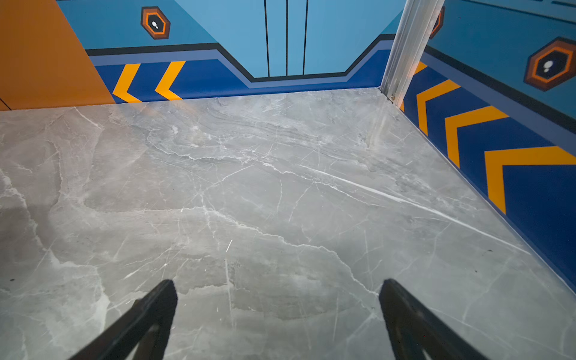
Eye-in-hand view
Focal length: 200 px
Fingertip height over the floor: 0.08 m.
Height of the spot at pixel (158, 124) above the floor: 0.00 m.
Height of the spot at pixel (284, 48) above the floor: 0.06 m.
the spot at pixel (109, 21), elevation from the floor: 0.11 m.
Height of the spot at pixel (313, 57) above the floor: 0.05 m.
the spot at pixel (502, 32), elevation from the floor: 0.12 m.
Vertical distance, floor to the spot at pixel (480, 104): 0.04 m.
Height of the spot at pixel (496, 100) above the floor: 0.05 m.
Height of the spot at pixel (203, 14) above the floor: 0.12 m.
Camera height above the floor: 0.18 m.
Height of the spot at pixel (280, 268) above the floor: 0.00 m.
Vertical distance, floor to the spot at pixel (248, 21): 0.11 m.
